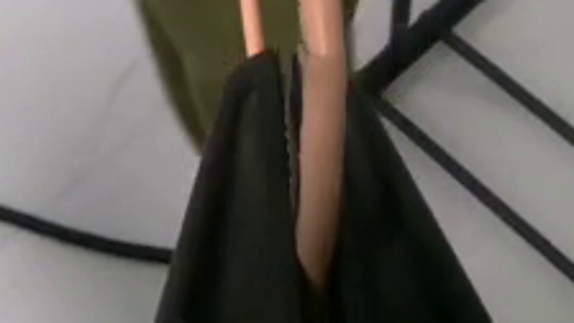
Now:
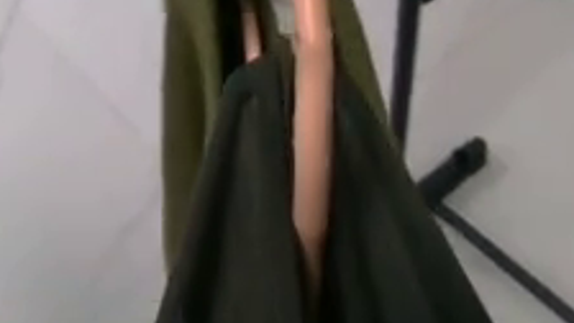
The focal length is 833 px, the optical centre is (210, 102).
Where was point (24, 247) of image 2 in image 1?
[24, 96]
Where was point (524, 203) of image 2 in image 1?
[536, 27]
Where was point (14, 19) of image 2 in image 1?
out of view
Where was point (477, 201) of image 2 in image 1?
[488, 27]
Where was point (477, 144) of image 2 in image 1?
out of view
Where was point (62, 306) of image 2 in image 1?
[67, 154]
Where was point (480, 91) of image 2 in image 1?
out of view
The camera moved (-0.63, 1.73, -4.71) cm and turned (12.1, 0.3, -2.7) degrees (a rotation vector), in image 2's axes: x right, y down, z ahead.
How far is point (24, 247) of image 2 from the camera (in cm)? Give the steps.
Match in image 1: (24, 96)
Lens distortion: small
Without the rotation = (24, 96) rotated by (-12.1, -0.3, 2.7) degrees = (12, 265)
Shift in y = 265 - 247 = 18 px
Pixels from centre = 265 - 102 = 163 px
Depth = (focal length × move down - pixels from centre × move ahead) / shift = (833 × 1.73 - 163 × (-4.71)) / 18 = (1441.09 - (-767.73)) / 18 = 2208.82 / 18 = 122.7 cm
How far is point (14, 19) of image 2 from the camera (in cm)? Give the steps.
Match in image 1: out of view, so can't triangulate
Depth by eye ≈ 152.0 cm
